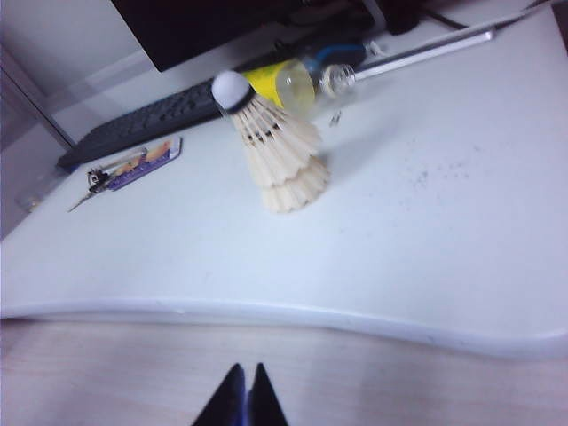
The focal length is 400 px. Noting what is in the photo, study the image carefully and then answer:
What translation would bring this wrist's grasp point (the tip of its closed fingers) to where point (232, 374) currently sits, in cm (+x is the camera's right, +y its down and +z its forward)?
(-0.4, -0.1, -0.7)

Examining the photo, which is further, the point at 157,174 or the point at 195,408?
the point at 157,174

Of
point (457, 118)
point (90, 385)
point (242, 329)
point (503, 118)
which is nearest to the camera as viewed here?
point (503, 118)

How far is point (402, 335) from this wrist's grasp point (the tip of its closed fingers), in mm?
134

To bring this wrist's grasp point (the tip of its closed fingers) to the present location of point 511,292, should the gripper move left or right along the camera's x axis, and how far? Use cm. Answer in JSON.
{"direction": "right", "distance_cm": 11.2}

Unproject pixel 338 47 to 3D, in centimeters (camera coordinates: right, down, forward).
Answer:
(5.6, -18.7, 46.0)

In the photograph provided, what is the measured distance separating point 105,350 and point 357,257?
0.945 ft

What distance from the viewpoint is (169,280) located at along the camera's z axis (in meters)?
0.330

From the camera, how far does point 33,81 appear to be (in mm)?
873

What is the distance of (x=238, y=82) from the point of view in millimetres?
280

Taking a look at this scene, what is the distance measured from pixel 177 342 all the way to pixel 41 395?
15.7cm

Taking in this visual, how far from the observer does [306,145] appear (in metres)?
0.303

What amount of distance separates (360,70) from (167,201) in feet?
0.851

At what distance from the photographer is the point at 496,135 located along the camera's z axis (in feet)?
0.903

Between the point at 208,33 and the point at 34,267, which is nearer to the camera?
the point at 34,267

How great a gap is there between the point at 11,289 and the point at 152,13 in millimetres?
387

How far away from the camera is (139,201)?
486mm

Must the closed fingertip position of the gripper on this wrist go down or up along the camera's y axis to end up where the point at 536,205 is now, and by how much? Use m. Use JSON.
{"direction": "up", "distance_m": 0.041}

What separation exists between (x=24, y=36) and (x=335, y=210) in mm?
824

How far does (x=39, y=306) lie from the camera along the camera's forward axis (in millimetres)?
408

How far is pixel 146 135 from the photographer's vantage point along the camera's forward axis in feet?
2.087

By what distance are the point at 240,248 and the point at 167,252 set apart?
0.087 meters

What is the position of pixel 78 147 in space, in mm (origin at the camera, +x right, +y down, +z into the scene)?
(-391, -119, 753)

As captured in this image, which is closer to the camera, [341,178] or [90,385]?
[341,178]

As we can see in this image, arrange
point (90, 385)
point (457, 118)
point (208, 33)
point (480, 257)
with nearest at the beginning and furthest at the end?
point (480, 257) < point (457, 118) < point (90, 385) < point (208, 33)

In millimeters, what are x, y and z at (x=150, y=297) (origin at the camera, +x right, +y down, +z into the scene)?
(-111, 69, 325)

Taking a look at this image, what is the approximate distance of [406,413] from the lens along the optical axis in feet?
0.748
